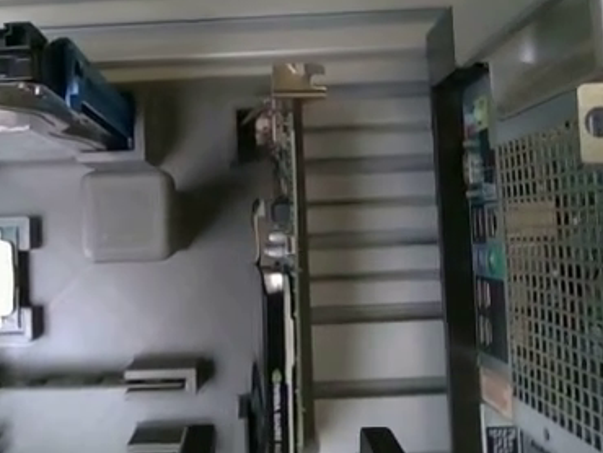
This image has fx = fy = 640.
Tell me: the spot at 532,17 or the spot at 242,183, which is nearer the camera?
Options: the spot at 532,17 | the spot at 242,183

the spot at 532,17

Tell me: the spot at 409,268 or the spot at 90,184, which is nearer the camera?
Options: the spot at 409,268 | the spot at 90,184

the spot at 90,184

Tell me: the spot at 413,158 or the spot at 514,417, which is nearer the camera?
Options: the spot at 413,158 | the spot at 514,417

the spot at 514,417

How long would a straight line from the spot at 105,2 to the spot at 532,17 be?
Options: 9in | 19in

9in

